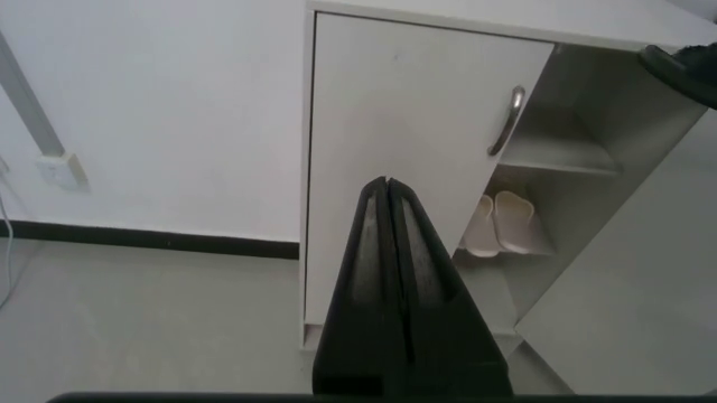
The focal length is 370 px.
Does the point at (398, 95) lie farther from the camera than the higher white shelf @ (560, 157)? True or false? False
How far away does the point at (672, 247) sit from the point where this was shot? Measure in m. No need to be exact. The depth is 0.59m.
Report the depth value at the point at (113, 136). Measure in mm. It's roughly 872mm from the lens.
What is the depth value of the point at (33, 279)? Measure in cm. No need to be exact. That's 104cm.
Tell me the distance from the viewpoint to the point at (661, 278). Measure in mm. Roughly 616mm from the viewpoint.
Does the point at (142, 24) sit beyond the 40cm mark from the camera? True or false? True
